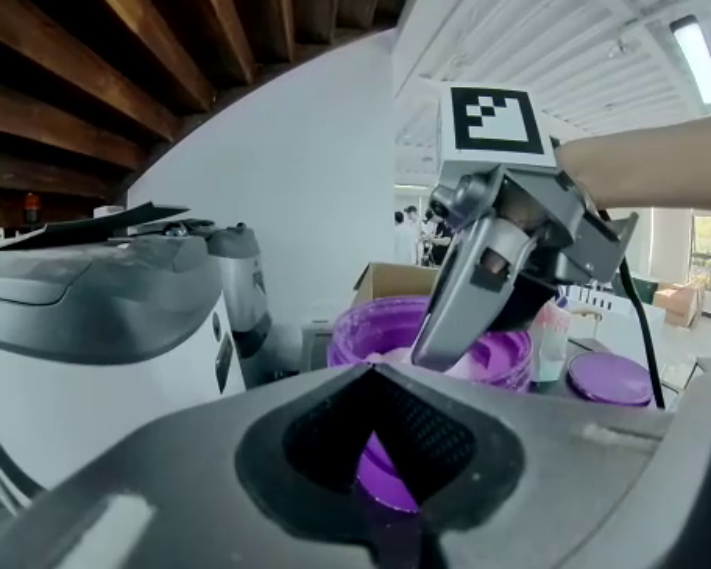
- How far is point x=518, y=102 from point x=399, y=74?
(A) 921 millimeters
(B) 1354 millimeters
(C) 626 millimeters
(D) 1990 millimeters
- (D) 1990 millimeters
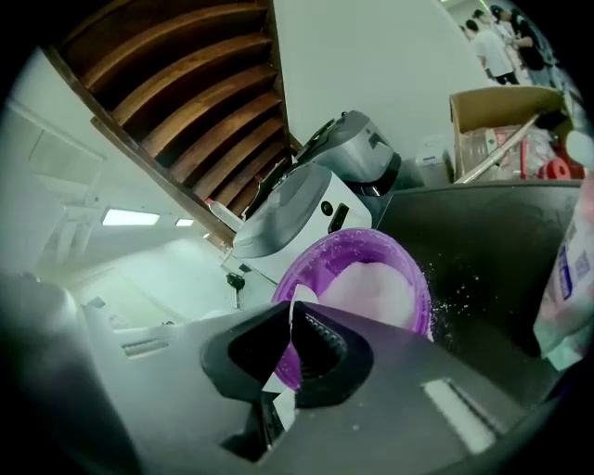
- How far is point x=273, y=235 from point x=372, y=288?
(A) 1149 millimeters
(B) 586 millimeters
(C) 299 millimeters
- (C) 299 millimeters
